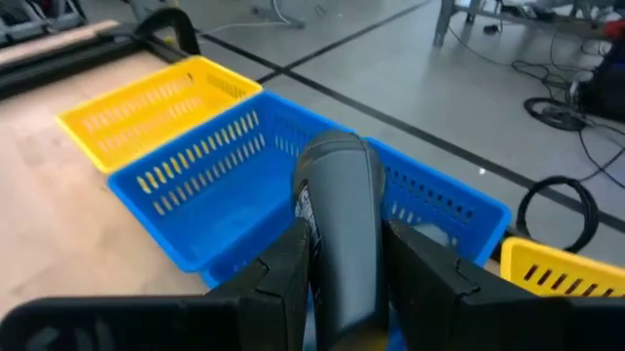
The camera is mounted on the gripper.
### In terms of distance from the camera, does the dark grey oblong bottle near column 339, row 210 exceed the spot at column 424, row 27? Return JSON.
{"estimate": false}

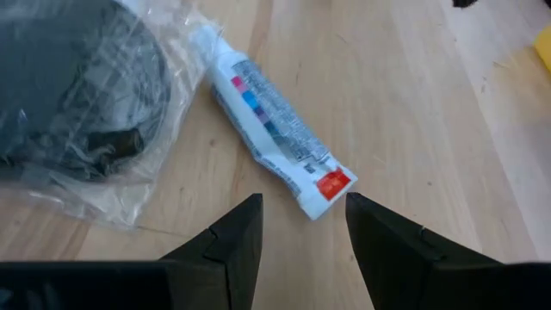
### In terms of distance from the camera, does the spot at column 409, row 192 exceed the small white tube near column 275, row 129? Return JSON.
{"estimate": true}

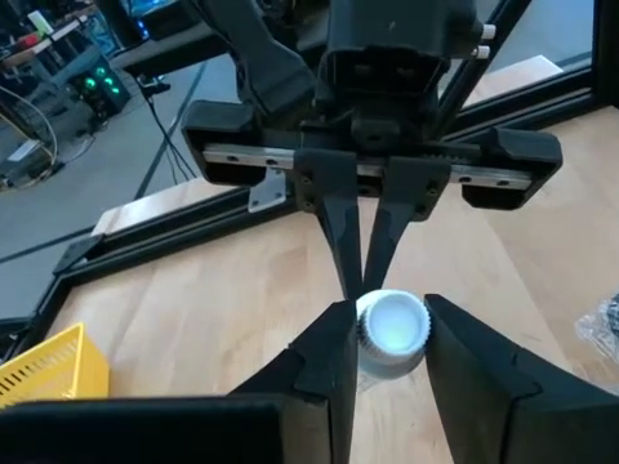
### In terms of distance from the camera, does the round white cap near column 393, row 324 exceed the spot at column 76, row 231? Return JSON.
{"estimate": false}

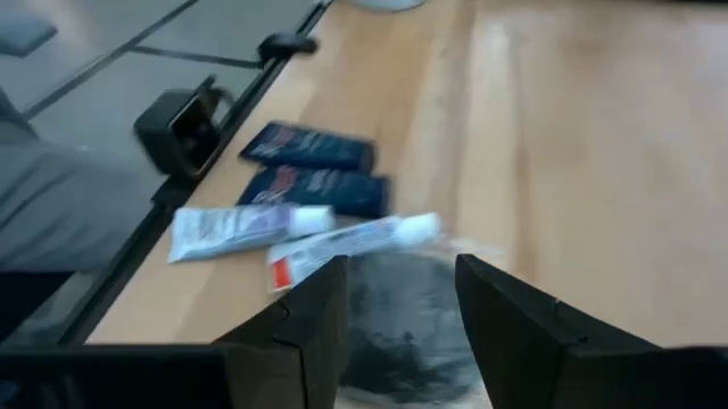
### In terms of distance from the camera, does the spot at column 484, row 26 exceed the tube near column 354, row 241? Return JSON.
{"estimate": true}

